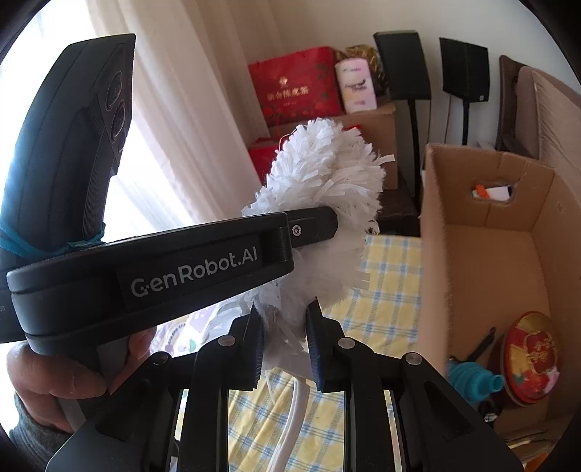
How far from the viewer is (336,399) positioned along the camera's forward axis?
202 mm

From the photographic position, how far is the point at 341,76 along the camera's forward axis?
480 mm

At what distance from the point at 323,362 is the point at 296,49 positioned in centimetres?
102.9

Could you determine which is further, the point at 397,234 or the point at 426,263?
the point at 397,234

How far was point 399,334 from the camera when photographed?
0.751 ft

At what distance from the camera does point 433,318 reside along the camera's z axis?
0.148 m

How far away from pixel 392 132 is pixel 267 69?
0.385m

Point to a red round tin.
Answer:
(529, 349)

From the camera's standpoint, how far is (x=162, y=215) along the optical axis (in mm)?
407

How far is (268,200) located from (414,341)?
0.235m

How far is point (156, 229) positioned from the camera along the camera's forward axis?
41.9 cm

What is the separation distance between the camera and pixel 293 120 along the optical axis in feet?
1.887

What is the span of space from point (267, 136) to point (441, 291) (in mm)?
641

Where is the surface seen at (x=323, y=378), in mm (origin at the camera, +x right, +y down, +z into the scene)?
(13, 45, 63)

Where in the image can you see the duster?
[326, 171]

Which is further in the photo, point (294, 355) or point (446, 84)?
point (446, 84)

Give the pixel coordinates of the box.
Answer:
(490,261)

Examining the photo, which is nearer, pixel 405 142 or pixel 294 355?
pixel 294 355

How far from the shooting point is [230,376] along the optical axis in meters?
0.064

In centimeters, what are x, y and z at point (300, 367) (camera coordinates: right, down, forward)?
(0.8, 6.7, 10.5)
